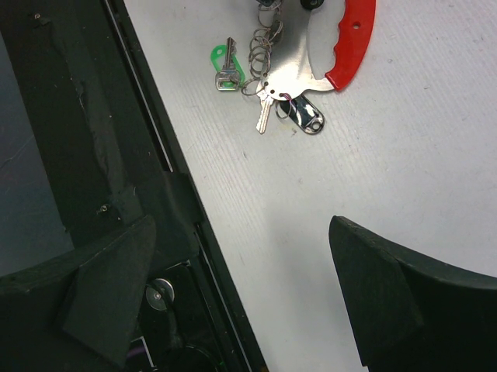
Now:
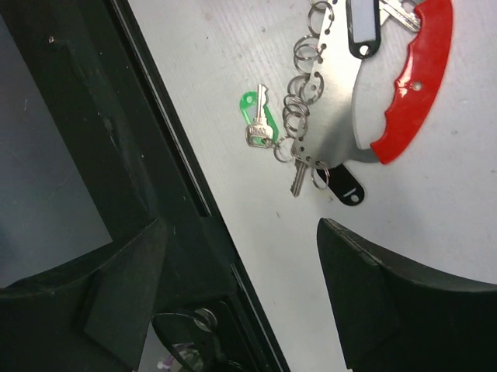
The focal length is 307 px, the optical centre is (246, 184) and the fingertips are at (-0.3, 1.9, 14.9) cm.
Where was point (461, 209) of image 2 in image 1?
[408, 124]
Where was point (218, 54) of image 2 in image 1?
[193, 19]
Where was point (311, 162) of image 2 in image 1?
[275, 94]
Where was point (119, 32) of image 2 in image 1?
[104, 8]
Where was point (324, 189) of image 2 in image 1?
[288, 122]
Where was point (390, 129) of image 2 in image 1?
[340, 60]
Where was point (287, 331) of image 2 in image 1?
[258, 300]
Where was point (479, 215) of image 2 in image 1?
[423, 128]
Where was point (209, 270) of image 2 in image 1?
[168, 232]
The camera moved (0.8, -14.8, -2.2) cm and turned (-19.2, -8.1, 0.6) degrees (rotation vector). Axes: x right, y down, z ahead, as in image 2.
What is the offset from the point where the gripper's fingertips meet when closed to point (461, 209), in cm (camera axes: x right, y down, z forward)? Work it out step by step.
Same point in image 1: (408, 124)
Lens distortion: small
Corrected for the turn = (408, 124) rotated by (19.2, 8.1, -0.6) degrees = (497, -11)
Disparity in y = -11 − 209 = -220 px
Pixels from centre = -11 − 184 = -195 px
Depth = (focal length × move down − pixels from centre × move ahead) ÷ disparity = (307 × (-14.8) − (-195) × (-2.2)) ÷ (-220) = (-4543.6 − 429) ÷ (-220) = -4972.6 ÷ (-220) = 22.6 cm
Right of the camera ≈ 16.1 cm
Down from the camera ≈ 1.9 cm
From the fingertips = (right, down, depth) − fingertips = (16.1, 1.9, 22.6) − (-0.3, 1.9, 14.9) = (16.4, 0.0, 7.7) cm
Would the fingertips close on that exact spot? no
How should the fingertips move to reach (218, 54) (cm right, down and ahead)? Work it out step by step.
Same point in image 1: (193, 19)
Lens distortion: small
Corrected for the turn = (193, 19) rotated by (19.2, 8.1, -0.6) degrees = (225, -145)
Disparity in y = -145 − 54 = -199 px
Pixels from centre = -145 − 184 = -329 px
Depth = (focal length × move down − pixels from centre × move ahead) ÷ disparity = (307 × (-14.8) − (-329) × (-2.2)) ÷ (-199) = (-4543.6 − 723.8) ÷ (-199) = -5267.4 ÷ (-199) = 26.5 cm
Right of the camera ≈ -2.5 cm
Down from the camera ≈ -11.3 cm
From the fingertips = (right, down, depth) − fingertips = (-2.5, -11.3, 26.5) − (-0.3, 1.9, 14.9) = (-2.2, -13.2, 11.6) cm
Would the fingertips close on that exact spot? no
